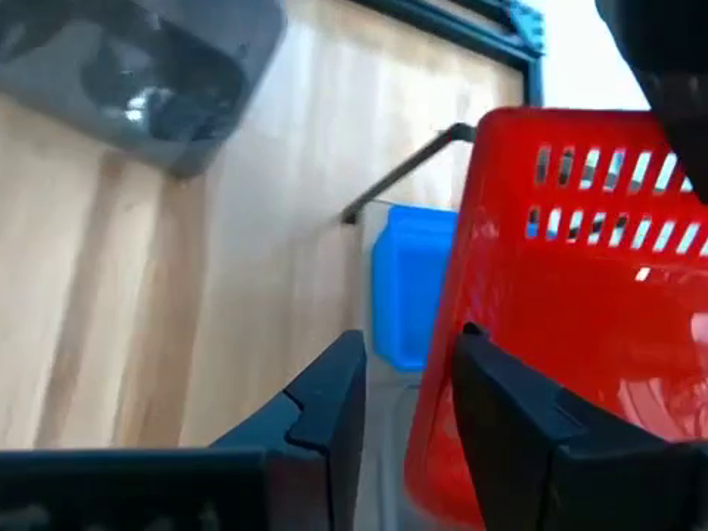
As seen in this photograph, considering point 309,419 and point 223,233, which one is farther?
point 223,233

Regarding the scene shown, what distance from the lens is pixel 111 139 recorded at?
0.36 m

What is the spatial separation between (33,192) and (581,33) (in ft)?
2.13

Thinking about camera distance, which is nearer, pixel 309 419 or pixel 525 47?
pixel 309 419

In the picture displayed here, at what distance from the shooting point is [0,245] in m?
0.32

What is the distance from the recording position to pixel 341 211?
43.2 centimetres

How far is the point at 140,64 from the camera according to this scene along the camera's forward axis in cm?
38.2

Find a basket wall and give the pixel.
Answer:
(435, 427)

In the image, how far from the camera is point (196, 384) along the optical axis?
355 millimetres

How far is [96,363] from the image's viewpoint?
13.01 inches

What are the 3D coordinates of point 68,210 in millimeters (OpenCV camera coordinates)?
(-202, -39, 343)

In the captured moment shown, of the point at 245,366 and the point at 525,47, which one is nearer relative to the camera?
the point at 245,366

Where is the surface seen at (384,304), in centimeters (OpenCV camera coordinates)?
(2.3, 2.9, 35.9)

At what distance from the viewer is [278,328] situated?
1.272 feet

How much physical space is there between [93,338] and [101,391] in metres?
0.04

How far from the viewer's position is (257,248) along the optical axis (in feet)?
1.29

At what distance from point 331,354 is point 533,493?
0.04 m

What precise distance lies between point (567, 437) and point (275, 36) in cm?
45.3
